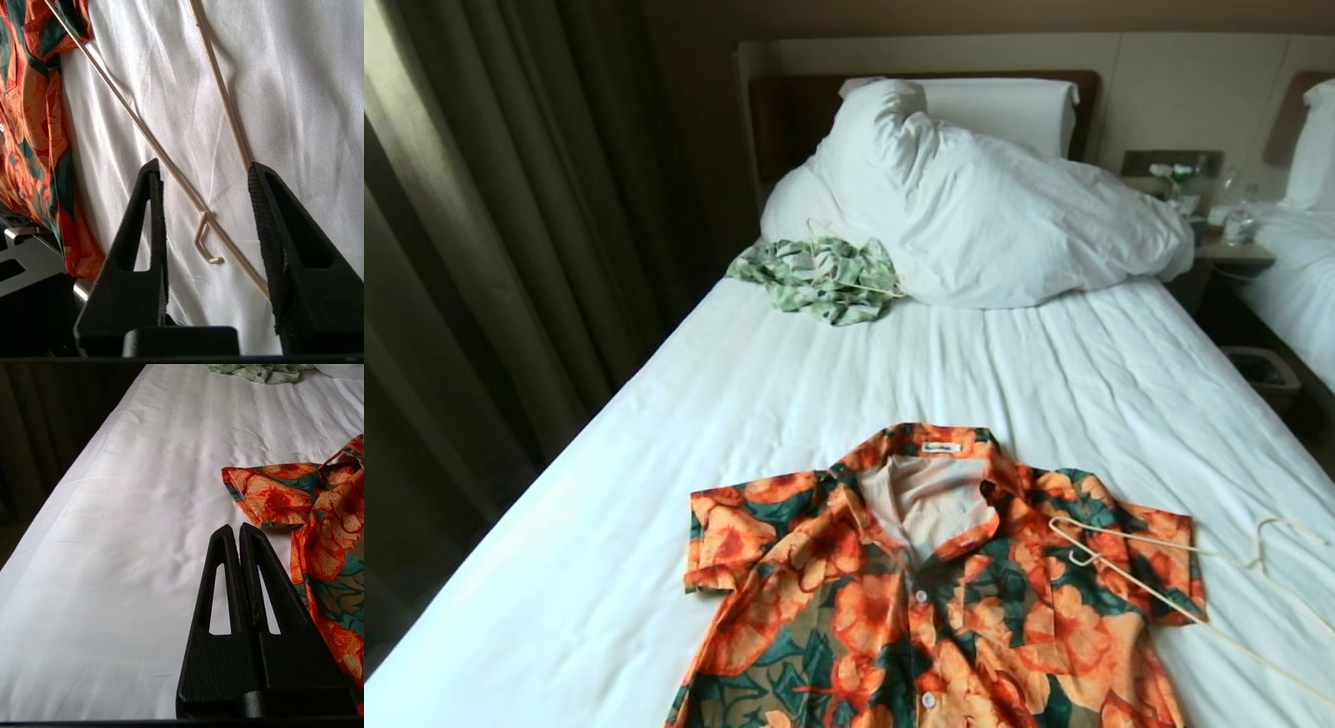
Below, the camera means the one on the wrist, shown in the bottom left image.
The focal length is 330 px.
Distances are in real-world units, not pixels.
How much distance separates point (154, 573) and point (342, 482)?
1.249 feet

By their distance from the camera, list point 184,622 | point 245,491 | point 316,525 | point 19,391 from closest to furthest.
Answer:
1. point 184,622
2. point 316,525
3. point 245,491
4. point 19,391

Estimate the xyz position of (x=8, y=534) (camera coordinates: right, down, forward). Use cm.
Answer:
(-67.2, -4.6, 133.4)

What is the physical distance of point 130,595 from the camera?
329 millimetres

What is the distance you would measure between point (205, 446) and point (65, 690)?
502 millimetres

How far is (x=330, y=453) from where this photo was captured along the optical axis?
64.2 cm

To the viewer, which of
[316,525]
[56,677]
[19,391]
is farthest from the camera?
[19,391]

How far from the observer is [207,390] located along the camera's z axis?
35.34 inches

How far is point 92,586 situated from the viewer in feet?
1.084

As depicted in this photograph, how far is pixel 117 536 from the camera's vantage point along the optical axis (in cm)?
39.5

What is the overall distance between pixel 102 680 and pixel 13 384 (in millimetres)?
1313

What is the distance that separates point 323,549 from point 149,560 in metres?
0.220

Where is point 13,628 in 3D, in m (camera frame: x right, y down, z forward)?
(-0.142, 0.070, 0.289)

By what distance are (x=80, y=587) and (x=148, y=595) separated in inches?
2.58

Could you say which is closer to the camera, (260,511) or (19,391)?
(260,511)

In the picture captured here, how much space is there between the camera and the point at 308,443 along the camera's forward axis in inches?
27.01

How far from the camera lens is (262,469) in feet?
1.845

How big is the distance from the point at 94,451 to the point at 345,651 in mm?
471

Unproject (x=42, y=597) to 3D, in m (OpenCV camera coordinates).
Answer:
(-0.128, 0.047, 0.315)

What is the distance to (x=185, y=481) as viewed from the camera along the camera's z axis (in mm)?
525

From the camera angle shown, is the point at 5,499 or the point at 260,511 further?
the point at 5,499

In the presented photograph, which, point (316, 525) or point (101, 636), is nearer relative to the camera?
point (101, 636)

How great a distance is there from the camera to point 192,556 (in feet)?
1.267
